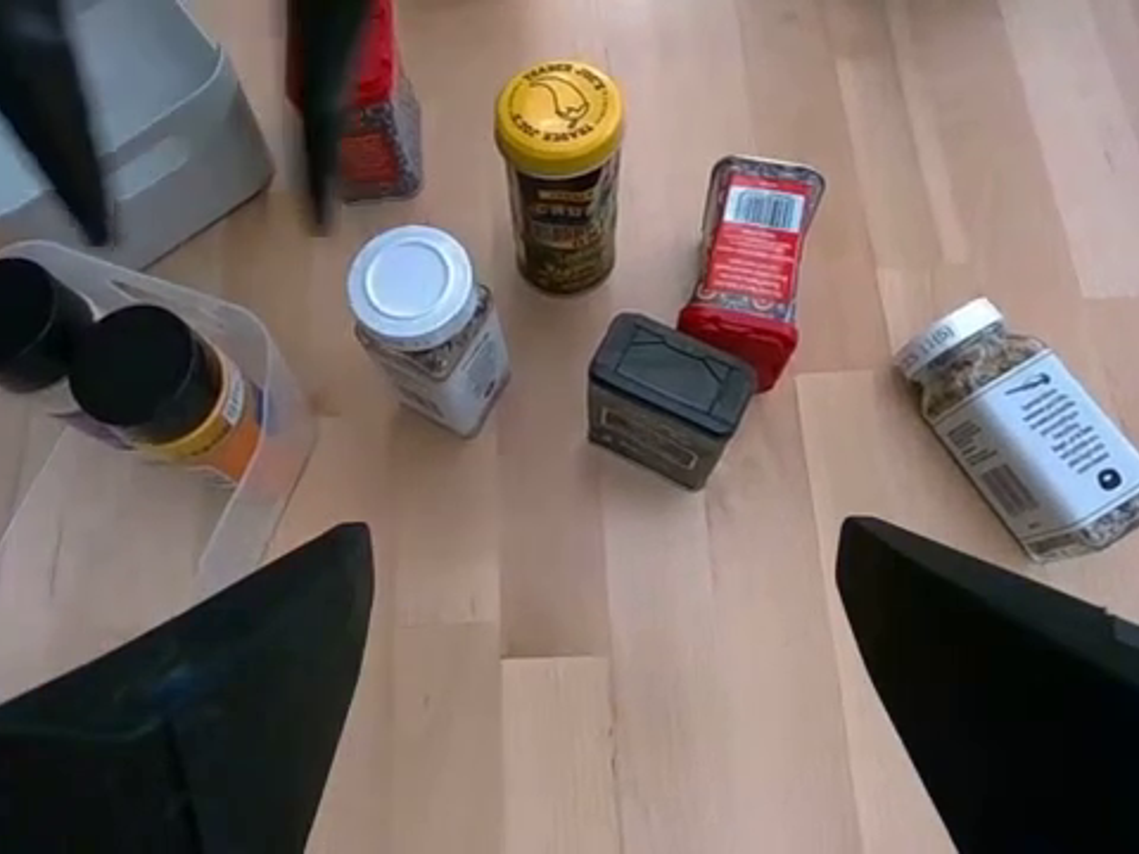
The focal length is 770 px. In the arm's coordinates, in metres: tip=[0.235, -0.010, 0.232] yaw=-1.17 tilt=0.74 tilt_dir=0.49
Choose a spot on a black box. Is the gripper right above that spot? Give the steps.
Black box: pixel (670, 390)
Where the gripper would land: (598, 670)
Gap right in the image ≈ 0.028 m
Gap up in the image ≈ 0.092 m
Image right, in the arm's axes = (cos(yaw), sin(yaw)) = (cos(-1.17), sin(-1.17)) = (0.390, -0.921)
Image up, in the arm's axes = (-sin(yaw), cos(yaw)) = (0.921, 0.390)
Move = gap right · image right + gap up · image up = 0.028 · (0.390, -0.921) + 0.092 · (0.921, 0.390) = (0.096, 0.010) m
Goal = tip + move = (0.235, -0.010) + (0.096, 0.010) = (0.331, 0.000) m
Length of the move = √(0.096² + 0.010²) = 0.097 m
Lined up (within 0.02 m)? 0.097 ≥ 0.02, so no
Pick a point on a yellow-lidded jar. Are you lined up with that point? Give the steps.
Yellow-lidded jar: pixel (561, 164)
Where the gripper would land: (598, 670)
Gap right in the image ≈ -0.009 m
Gap up in the image ≈ 0.173 m
Image right, in the arm's axes = (cos(yaw), sin(yaw)) = (cos(-1.17), sin(-1.17)) = (0.390, -0.921)
Image up, in the arm's axes = (-sin(yaw), cos(yaw)) = (0.921, 0.390)
Move = gap right · image right + gap up · image up = -0.009 · (0.390, -0.921) + 0.173 · (0.921, 0.390) = (0.156, 0.076) m
Goal = tip + move = (0.235, -0.010) + (0.156, 0.076) = (0.391, 0.066) m
Length of the move = √(0.156² + 0.076²) = 0.174 m
Lined up (within 0.02 m)? 0.174 ≥ 0.02, so no
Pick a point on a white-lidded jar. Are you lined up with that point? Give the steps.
White-lidded jar: pixel (418, 309)
Where the gripper would land: (598, 670)
Gap right in the image ≈ -0.060 m
Gap up in the image ≈ 0.113 m
Image right, in the arm's axes = (cos(yaw), sin(yaw)) = (cos(-1.17), sin(-1.17)) = (0.390, -0.921)
Image up, in the arm's axes = (-sin(yaw), cos(yaw)) = (0.921, 0.390)
Move = gap right · image right + gap up · image up = -0.060 · (0.390, -0.921) + 0.113 · (0.921, 0.390) = (0.081, 0.099) m
Goal = tip + move = (0.235, -0.010) + (0.081, 0.099) = (0.316, 0.089) m
Length of the move = √(0.081² + 0.099²) = 0.128 m
Lined up (within 0.02 m)? 0.128 ≥ 0.02, so no
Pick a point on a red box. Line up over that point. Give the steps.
Red box: pixel (751, 238)
Where the gripper would land: (598, 670)
Gap right in the image ≈ 0.066 m
Gap up in the image ≈ 0.162 m
Image right, in the arm's axes = (cos(yaw), sin(yaw)) = (cos(-1.17), sin(-1.17)) = (0.390, -0.921)
Image up, in the arm's axes = (-sin(yaw), cos(yaw)) = (0.921, 0.390)
Move = gap right · image right + gap up · image up = 0.066 · (0.390, -0.921) + 0.162 · (0.921, 0.390) = (0.175, 0.002) m
Goal = tip + move = (0.235, -0.010) + (0.175, 0.002) = (0.410, -0.008) m
Length of the move = √(0.175² + 0.002²) = 0.175 m
Lined up before moving (within 0.02 m)? 0.175 ≥ 0.02, so no
